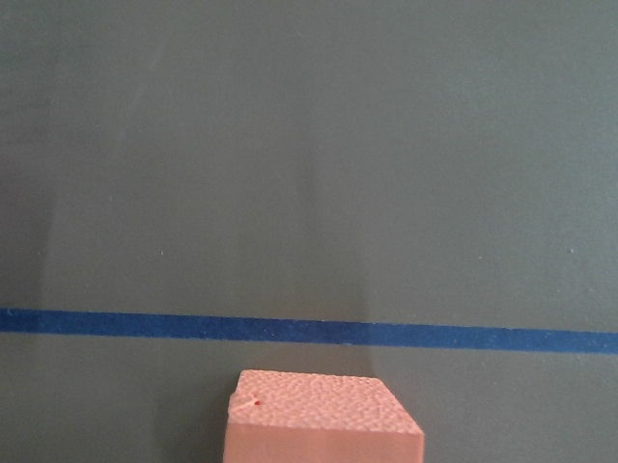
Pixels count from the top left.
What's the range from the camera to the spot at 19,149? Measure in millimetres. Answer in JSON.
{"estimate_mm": 189}
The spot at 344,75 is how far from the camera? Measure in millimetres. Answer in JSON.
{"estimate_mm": 201}
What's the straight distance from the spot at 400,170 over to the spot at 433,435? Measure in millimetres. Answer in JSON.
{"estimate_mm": 116}
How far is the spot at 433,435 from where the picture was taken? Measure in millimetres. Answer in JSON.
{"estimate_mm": 193}
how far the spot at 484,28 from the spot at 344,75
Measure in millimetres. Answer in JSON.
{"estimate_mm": 69}
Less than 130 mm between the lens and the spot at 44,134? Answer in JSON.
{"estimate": false}
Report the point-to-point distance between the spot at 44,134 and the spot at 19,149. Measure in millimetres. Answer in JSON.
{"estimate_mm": 12}
